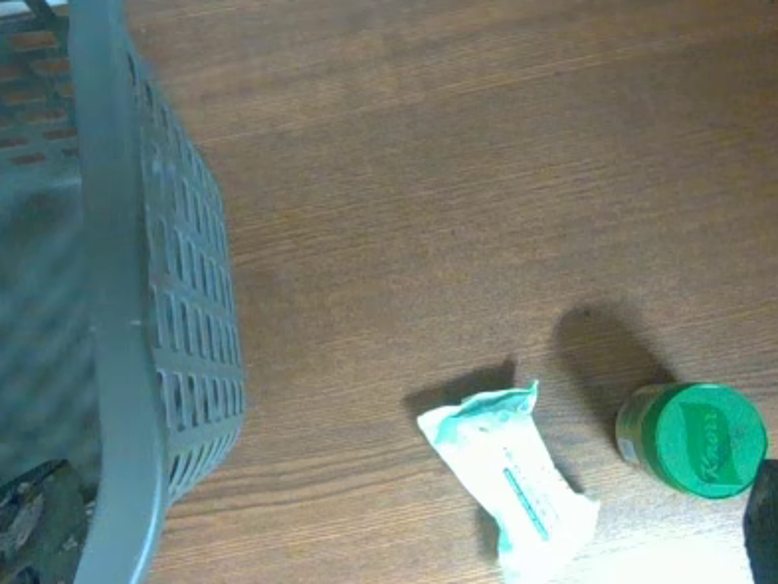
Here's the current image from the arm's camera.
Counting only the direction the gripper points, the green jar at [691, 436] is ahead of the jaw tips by 22.2 centimeters.
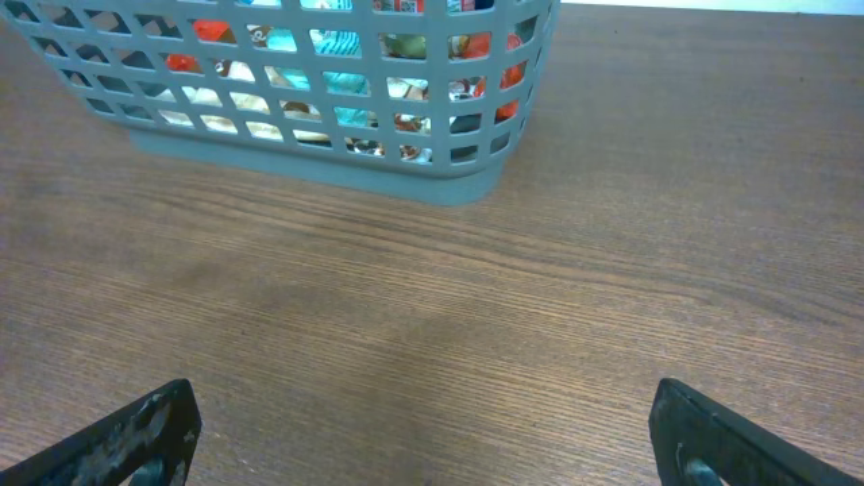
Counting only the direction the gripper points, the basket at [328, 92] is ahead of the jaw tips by 18.8 centimeters.
